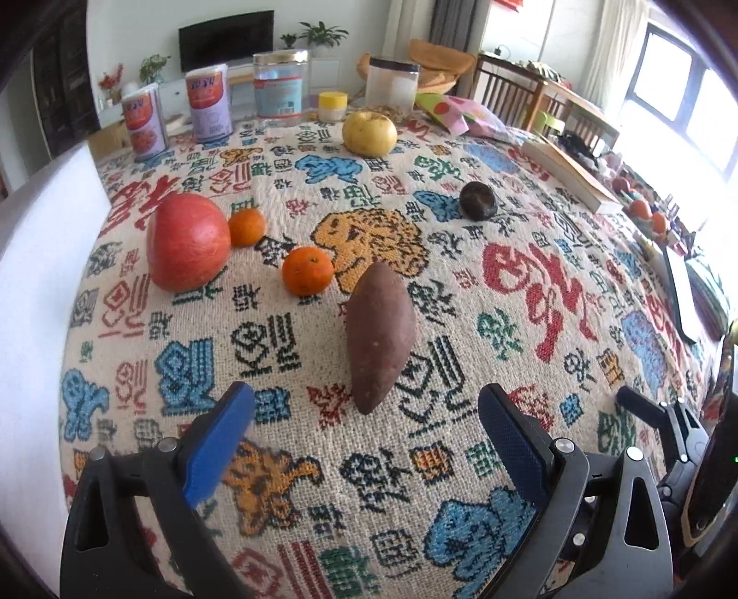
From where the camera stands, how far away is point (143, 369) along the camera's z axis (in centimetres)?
14.0

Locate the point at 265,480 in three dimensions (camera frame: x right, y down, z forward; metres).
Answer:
(-0.050, 0.089, 0.118)

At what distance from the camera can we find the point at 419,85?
1.34m

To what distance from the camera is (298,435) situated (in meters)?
0.13

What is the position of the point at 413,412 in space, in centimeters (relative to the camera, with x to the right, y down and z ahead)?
(2.7, 5.9, 14.8)

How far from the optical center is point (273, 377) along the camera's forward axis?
0.15 meters

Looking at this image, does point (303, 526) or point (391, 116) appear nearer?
point (303, 526)

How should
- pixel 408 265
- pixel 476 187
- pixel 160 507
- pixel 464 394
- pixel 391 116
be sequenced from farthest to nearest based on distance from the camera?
pixel 391 116, pixel 476 187, pixel 408 265, pixel 464 394, pixel 160 507

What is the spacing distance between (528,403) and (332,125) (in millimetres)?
432

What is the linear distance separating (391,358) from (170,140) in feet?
1.63

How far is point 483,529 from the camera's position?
10.9 centimetres

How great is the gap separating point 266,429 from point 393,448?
0.07 meters

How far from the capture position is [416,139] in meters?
0.37

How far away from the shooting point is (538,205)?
30.5cm

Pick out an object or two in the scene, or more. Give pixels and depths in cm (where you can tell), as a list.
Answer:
- dark round fruit (479,201): 24.8 cm
- brown sweet potato (378,332): 14.1 cm
- big red apple (187,241): 14.1 cm
- white board (33,285)
- yellow apple (369,132): 28.1 cm

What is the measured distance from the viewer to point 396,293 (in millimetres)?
152

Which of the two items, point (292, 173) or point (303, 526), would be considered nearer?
point (303, 526)

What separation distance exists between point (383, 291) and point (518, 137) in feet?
1.99
